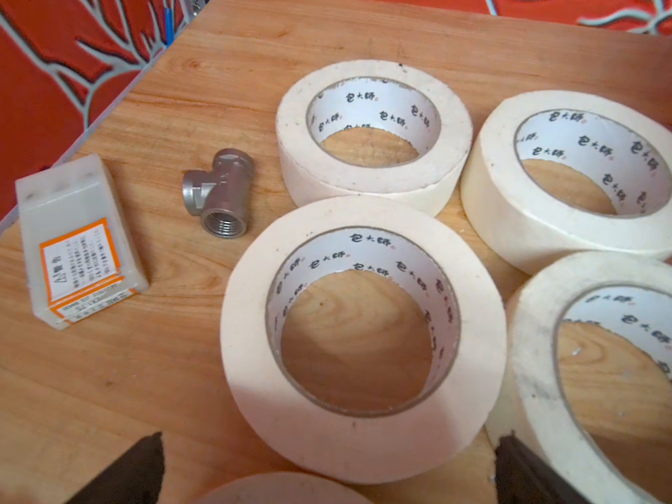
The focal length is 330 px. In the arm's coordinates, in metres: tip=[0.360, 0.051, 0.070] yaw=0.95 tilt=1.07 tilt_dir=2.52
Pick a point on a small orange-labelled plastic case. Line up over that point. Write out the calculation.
Small orange-labelled plastic case: at (80, 243)
Spot straight below the gripper: (323, 460)
Error right in the picture ≈ -0.130 m
Error up in the picture ≈ 0.096 m
Picture right, in the arm's axes = (cos(yaw), sin(yaw)) = (cos(0.95), sin(0.95)) = (0.582, 0.813)
Picture up, in the arm's axes = (-sin(yaw), cos(yaw)) = (-0.813, 0.582)
Move = error right · picture right + error up · picture up = -0.130 · (0.582, 0.813) + 0.096 · (-0.813, 0.582) = (-0.154, -0.050) m
Target = tip + move = (0.360, 0.051) + (-0.154, -0.050) = (0.206, 0.001) m
Distance to move = √((-0.154)² + (-0.050)²) = 0.162 m
Lined up before moving (within 0.02 m)? 0.162 ≥ 0.02, so no
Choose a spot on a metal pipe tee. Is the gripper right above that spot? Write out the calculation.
Metal pipe tee: at (219, 190)
Spot straight below the gripper: (323, 460)
Error right in the picture ≈ -0.059 m
Error up in the picture ≈ 0.127 m
Picture right, in the arm's axes = (cos(yaw), sin(yaw)) = (cos(0.95), sin(0.95)) = (0.582, 0.813)
Picture up, in the arm's axes = (-sin(yaw), cos(yaw)) = (-0.813, 0.582)
Move = error right · picture right + error up · picture up = -0.059 · (0.582, 0.813) + 0.127 · (-0.813, 0.582) = (-0.138, 0.026) m
Target = tip + move = (0.360, 0.051) + (-0.138, 0.026) = (0.222, 0.077) m
Distance to move = √((-0.138)² + 0.026²) = 0.140 m
Lined up (within 0.02 m)? 0.140 ≥ 0.02, so no
